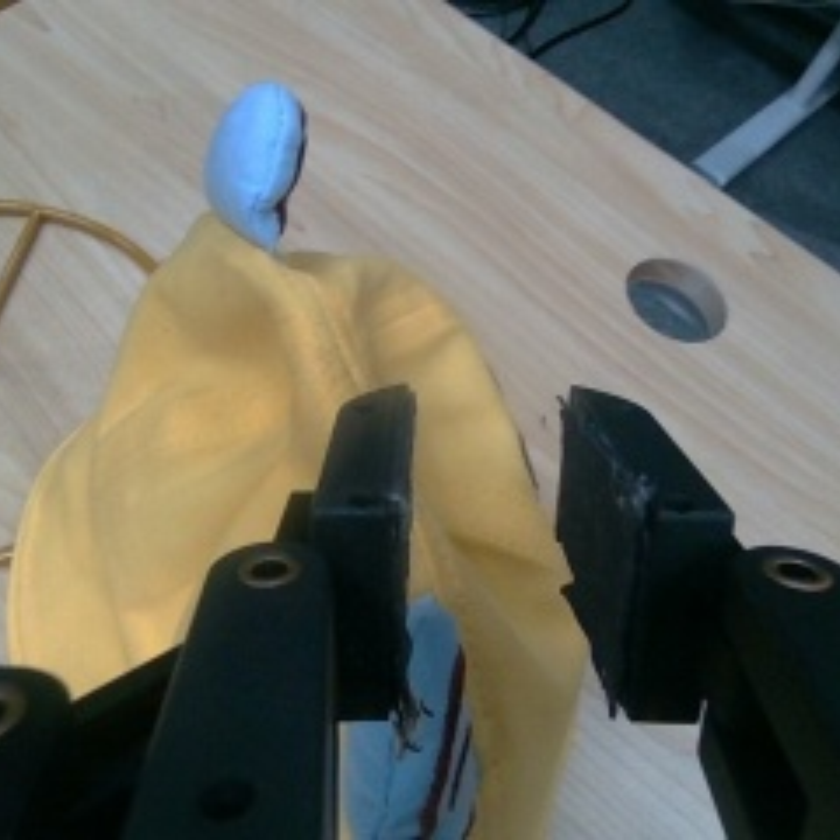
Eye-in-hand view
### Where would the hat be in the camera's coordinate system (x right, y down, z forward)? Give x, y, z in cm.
-4.7, 1.3, 18.3

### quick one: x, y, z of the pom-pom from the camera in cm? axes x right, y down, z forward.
-3.1, -5.1, 15.0

